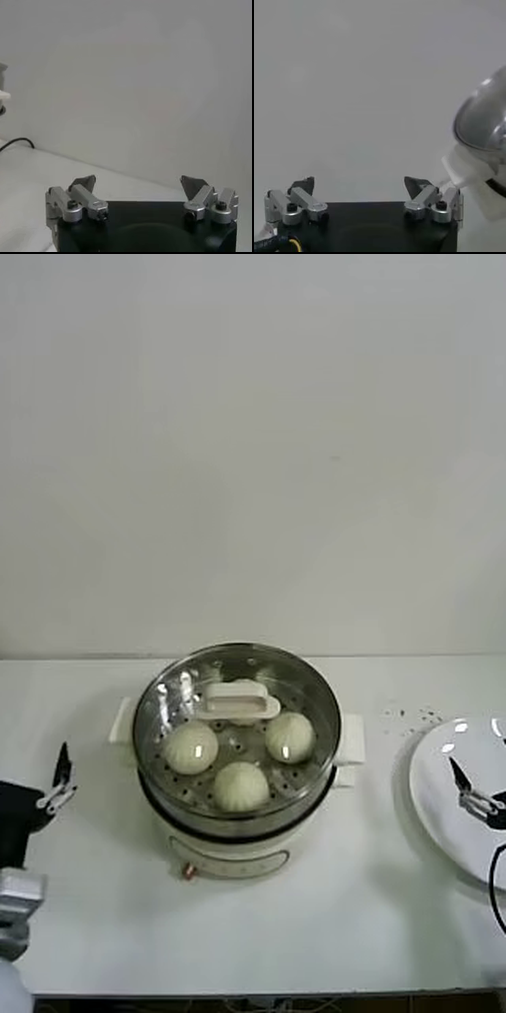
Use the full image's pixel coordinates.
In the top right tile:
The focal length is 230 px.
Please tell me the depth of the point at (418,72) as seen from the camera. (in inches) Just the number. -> 23.2
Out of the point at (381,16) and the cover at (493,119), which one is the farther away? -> point at (381,16)
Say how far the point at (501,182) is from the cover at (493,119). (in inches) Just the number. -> 5.6
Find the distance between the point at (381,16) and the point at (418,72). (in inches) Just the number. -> 6.5
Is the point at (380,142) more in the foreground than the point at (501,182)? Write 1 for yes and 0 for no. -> 0
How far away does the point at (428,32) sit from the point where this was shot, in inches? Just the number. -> 22.5
